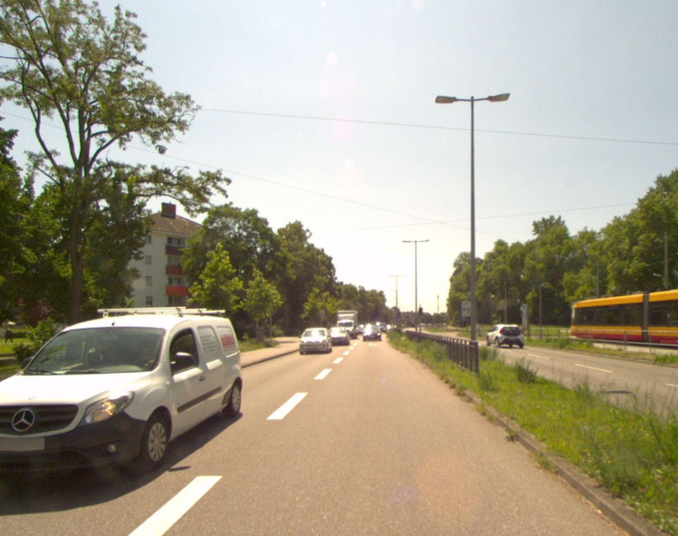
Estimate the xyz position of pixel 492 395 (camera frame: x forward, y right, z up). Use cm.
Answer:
(916, 310, -255)

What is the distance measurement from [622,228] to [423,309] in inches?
2067

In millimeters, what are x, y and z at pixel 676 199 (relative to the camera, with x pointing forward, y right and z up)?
(70746, 51171, 10199)

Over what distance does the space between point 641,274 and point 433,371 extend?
7105 cm

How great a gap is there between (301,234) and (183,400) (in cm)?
7028

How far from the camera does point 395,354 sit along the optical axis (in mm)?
24749

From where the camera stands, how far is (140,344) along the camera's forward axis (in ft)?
20.2

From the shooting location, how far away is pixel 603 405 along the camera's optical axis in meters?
7.07

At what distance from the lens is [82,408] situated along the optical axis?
4.81 meters

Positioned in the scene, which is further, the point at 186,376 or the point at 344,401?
the point at 344,401

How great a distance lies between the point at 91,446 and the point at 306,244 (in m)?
72.8

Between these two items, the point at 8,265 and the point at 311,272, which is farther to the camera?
the point at 311,272

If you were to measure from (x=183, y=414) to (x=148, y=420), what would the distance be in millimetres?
1047

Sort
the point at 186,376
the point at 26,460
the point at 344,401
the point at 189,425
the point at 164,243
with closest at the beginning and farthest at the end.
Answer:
the point at 26,460
the point at 186,376
the point at 189,425
the point at 344,401
the point at 164,243

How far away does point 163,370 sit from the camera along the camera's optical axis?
5.74 metres

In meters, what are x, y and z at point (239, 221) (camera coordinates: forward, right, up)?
(49.23, -9.54, 4.24)

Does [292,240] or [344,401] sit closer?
[344,401]

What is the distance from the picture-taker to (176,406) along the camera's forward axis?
5869mm

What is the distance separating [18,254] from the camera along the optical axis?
2098 cm

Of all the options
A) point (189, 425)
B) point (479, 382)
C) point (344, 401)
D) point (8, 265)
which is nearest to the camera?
point (189, 425)

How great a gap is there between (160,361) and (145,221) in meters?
12.7

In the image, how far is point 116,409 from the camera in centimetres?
489

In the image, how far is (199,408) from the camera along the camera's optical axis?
6.68m
